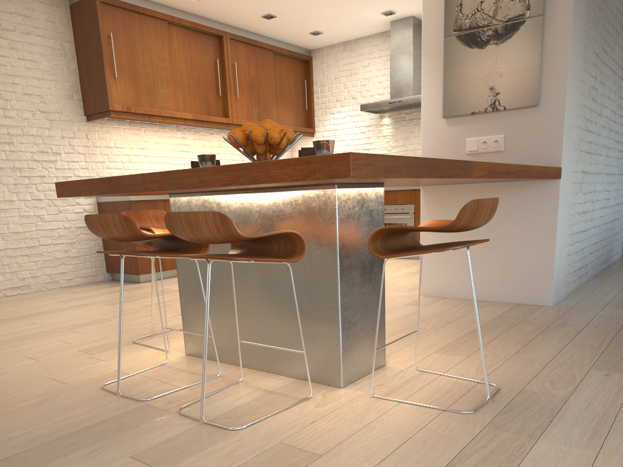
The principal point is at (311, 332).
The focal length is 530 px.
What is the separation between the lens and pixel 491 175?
245 cm

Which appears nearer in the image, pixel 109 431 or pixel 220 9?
pixel 109 431

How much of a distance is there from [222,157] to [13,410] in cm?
547

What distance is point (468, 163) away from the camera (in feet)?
7.29

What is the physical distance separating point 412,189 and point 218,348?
4.43 metres

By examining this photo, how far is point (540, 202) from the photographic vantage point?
11.7ft

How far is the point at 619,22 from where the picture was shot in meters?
4.37

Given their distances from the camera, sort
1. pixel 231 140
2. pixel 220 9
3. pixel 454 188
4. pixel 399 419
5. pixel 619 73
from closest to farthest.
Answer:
pixel 399 419
pixel 231 140
pixel 454 188
pixel 619 73
pixel 220 9

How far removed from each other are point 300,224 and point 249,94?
204 inches

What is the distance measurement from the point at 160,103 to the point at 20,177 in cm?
162

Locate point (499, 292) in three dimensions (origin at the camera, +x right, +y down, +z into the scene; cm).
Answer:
(137, -29, 386)

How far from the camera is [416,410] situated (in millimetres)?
2004

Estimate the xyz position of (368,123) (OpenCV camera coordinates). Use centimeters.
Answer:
(77, -283, 718)

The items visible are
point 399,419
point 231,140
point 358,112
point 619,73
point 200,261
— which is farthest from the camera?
point 358,112

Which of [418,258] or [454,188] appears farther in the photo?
[418,258]

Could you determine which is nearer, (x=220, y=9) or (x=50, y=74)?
(x=50, y=74)

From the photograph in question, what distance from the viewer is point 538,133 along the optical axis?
137 inches

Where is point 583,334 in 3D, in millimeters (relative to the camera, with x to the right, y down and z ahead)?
(1497, 13, 2924)

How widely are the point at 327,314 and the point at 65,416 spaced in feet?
3.68

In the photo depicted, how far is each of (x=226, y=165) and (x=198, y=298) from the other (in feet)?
3.27

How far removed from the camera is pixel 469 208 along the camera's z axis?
1.80 m

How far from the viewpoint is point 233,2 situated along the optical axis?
554cm

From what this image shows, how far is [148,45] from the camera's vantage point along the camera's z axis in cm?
545
